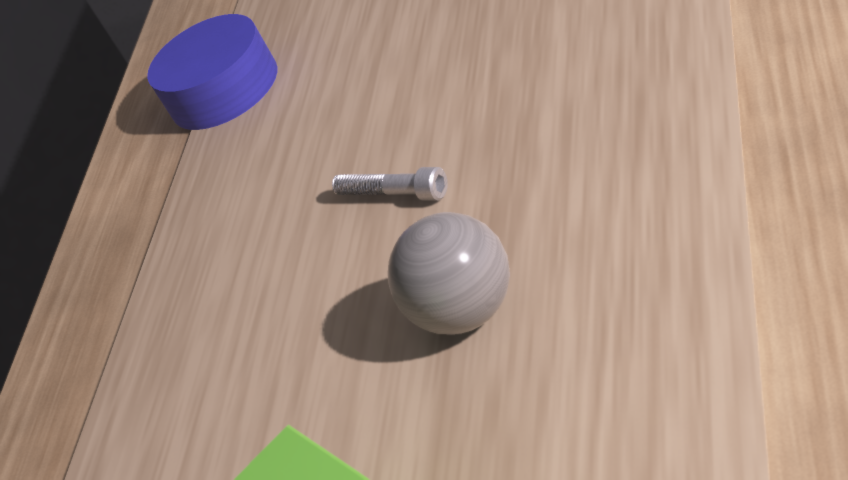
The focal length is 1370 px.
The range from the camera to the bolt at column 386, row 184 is 0.513 m.
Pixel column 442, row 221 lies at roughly 0.436 m from the camera.
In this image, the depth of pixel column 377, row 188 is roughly 0.517 m.
